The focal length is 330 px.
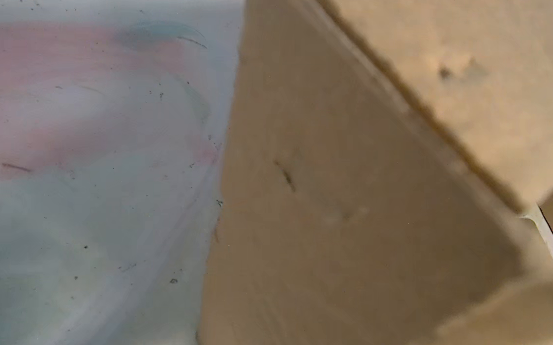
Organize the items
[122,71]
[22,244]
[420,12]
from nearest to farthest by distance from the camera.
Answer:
[420,12] < [22,244] < [122,71]

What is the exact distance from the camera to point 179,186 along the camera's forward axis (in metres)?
0.189

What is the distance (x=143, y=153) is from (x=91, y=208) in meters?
0.038

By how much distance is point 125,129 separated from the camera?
0.189m

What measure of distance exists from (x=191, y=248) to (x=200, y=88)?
9.7cm

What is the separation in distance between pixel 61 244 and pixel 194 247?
59mm

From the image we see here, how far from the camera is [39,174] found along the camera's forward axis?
16.3cm

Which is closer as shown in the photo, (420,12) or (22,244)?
(420,12)

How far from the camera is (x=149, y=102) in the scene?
20.1cm

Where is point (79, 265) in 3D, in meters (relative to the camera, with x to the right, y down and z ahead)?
(-0.090, 0.040, 0.155)

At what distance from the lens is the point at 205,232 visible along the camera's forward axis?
18.5 centimetres

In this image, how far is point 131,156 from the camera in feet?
0.604

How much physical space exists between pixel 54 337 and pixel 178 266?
57mm

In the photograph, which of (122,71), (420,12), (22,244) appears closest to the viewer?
(420,12)

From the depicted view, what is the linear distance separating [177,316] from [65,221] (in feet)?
0.218

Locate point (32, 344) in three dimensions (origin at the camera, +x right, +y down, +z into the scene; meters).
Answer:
(-0.100, 0.066, 0.137)

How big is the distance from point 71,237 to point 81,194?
20 millimetres

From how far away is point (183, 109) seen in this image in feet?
0.685

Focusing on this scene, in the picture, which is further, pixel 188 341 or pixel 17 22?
pixel 17 22

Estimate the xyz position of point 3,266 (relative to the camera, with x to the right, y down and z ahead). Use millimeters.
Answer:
(-114, 37, 143)

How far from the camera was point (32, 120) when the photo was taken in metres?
0.171

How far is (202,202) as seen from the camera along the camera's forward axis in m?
0.191
